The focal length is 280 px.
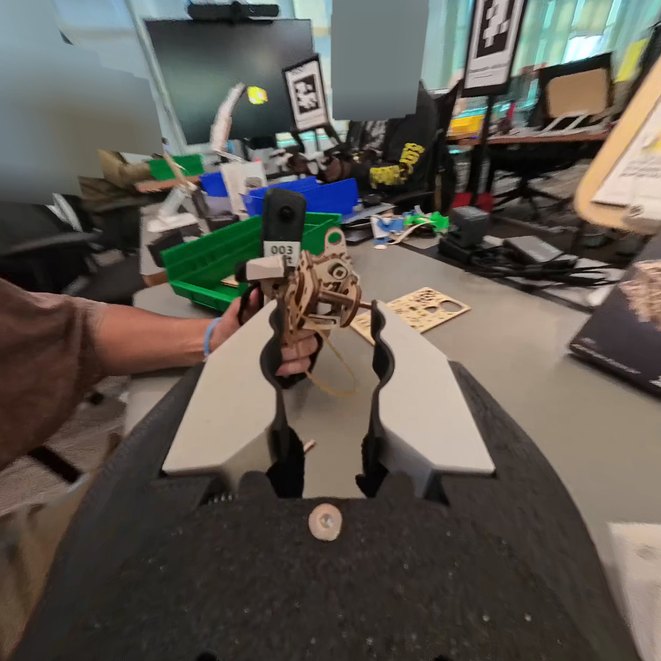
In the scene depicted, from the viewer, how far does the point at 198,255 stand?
545 millimetres

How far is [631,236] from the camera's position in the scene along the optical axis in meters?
1.89

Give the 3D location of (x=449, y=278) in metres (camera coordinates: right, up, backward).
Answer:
(0.217, 0.095, -0.505)

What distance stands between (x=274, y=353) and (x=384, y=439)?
5.1 cm

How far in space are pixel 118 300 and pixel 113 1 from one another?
4710mm

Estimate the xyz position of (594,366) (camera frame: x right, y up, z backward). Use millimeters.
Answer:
(290, -39, -305)

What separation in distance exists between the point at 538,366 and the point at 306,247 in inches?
15.31

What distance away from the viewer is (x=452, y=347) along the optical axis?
0.36 meters

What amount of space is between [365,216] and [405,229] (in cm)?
12.0

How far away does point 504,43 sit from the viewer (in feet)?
2.38

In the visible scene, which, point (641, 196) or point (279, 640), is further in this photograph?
point (641, 196)

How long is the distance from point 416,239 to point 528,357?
431mm

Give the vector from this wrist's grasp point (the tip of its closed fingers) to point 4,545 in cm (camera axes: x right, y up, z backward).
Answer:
(-31.5, -22.4, -11.7)

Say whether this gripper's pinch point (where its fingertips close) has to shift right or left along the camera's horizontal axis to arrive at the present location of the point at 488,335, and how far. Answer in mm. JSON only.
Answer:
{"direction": "right", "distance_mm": 209}

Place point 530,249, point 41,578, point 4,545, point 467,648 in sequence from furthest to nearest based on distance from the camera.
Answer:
point 530,249, point 4,545, point 41,578, point 467,648

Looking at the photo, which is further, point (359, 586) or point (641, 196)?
point (641, 196)

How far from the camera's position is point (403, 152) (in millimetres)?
1127

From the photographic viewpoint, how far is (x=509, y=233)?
2.24 meters

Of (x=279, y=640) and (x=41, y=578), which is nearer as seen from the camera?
(x=279, y=640)

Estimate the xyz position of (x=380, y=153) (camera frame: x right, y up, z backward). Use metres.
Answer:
(0.218, 0.767, -1.201)

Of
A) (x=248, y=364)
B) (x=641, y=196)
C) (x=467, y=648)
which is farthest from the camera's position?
(x=641, y=196)

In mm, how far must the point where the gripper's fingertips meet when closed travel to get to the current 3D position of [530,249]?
529

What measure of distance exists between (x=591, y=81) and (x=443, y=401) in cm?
257.8

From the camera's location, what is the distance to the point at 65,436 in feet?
3.81

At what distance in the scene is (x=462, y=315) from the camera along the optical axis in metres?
0.41

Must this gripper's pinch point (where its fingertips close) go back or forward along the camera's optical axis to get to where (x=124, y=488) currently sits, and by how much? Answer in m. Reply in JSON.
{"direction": "back", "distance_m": 0.094}

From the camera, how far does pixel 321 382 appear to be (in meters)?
0.34
